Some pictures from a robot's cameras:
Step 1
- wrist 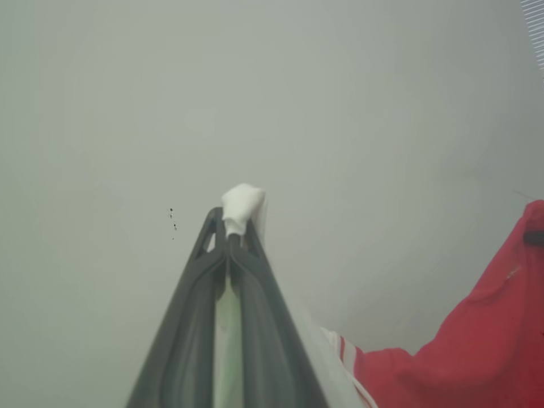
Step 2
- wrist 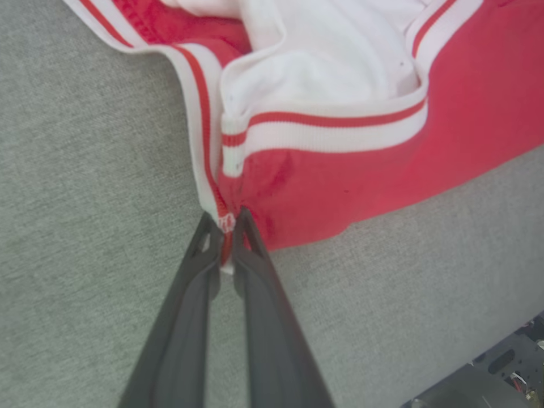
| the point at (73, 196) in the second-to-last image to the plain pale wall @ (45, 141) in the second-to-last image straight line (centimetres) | 10.1 |
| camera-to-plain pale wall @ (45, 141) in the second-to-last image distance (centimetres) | 40.1 |
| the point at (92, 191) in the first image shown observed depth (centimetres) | 42.3 |
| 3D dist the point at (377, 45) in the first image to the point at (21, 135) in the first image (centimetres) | 72.7 |
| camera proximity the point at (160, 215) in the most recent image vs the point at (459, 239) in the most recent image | point at (160, 215) in the most recent image |
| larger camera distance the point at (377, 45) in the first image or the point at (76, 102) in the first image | point at (377, 45) in the first image |
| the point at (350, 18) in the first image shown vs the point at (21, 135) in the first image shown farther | point at (350, 18) in the first image shown |
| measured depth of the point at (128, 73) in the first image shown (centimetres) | 45.2 |
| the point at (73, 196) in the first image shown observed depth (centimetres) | 41.0 |
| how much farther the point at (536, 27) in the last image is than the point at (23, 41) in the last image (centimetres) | 5.7 |
